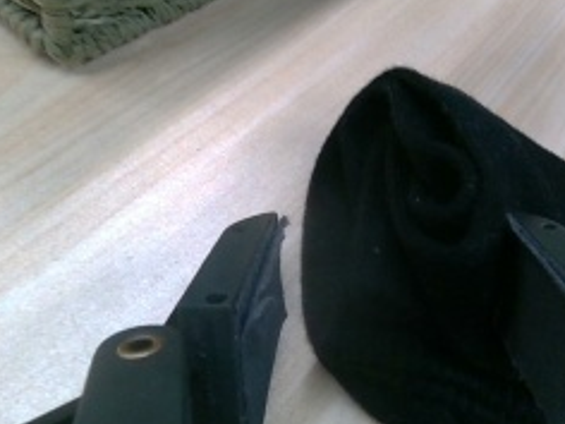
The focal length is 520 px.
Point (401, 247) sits 9.4 centimetres from the camera.
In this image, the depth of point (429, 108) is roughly 9.6 centimetres.
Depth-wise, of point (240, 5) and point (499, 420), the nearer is point (499, 420).
